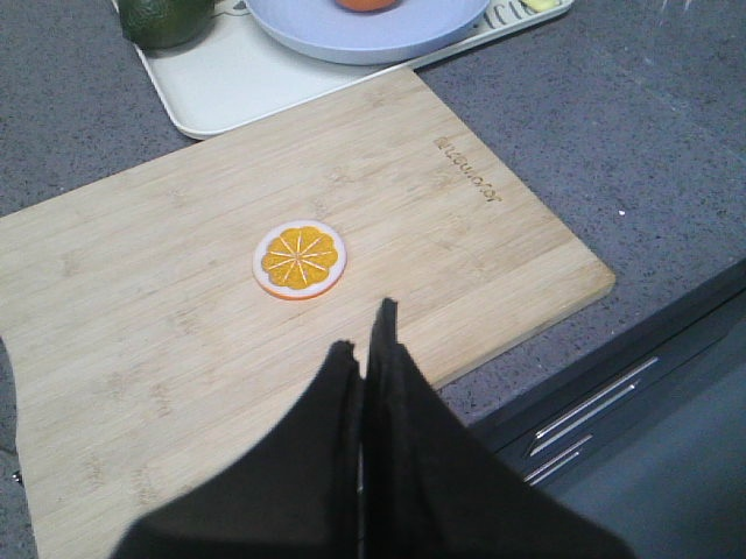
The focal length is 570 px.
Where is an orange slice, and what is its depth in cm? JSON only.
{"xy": [301, 255], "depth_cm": 35.1}
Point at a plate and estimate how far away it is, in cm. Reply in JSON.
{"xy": [328, 32], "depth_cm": 50.9}
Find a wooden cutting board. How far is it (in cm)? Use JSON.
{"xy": [156, 361], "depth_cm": 31.4}
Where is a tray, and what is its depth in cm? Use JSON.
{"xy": [218, 84], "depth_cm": 47.4}
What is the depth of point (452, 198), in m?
0.378
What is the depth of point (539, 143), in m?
0.418
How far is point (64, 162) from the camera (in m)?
0.427
